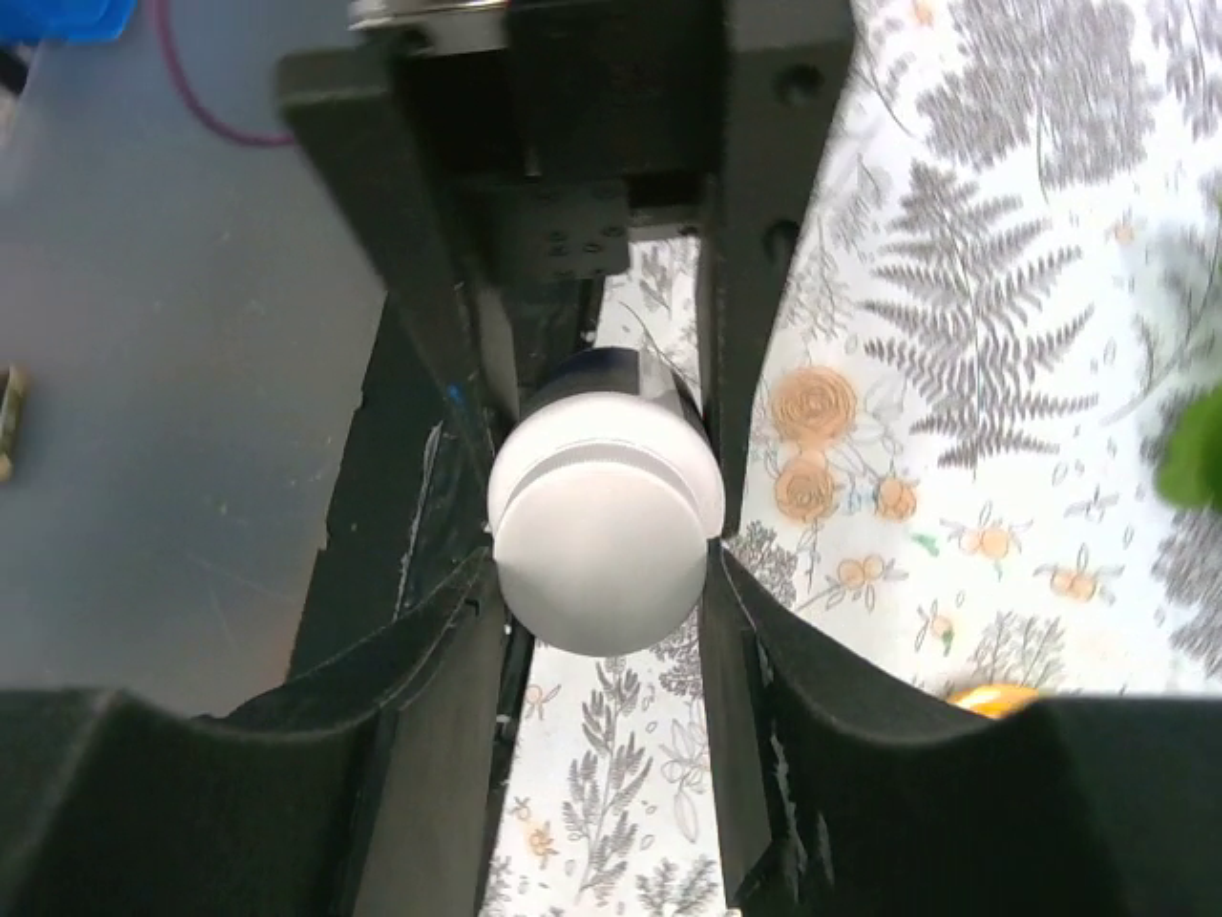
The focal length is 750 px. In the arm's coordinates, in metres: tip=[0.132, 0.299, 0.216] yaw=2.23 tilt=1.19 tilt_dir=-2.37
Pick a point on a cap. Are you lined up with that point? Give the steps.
Cap: pixel (606, 541)
Spot straight below the gripper: (604, 563)
Offset right in the picture ≈ 0.006 m
Offset up in the picture ≈ 0.001 m
Picture right, in the arm's axes = (cos(yaw), sin(yaw)) = (cos(2.23), sin(2.23)) = (-0.612, 0.790)
Picture up, in the arm's axes = (-sin(yaw), cos(yaw)) = (-0.790, -0.612)
Move = offset right · picture right + offset up · picture up = 0.006 · (-0.612, 0.790) + 0.001 · (-0.790, -0.612) = (-0.004, 0.004) m
Goal = tip + move = (0.132, 0.299) + (-0.004, 0.004) = (0.128, 0.303) m
Distance to move = √((-0.004)² + 0.004²) = 0.006 m
Lined up (within 0.02 m)? 0.006 < 0.02, so yes
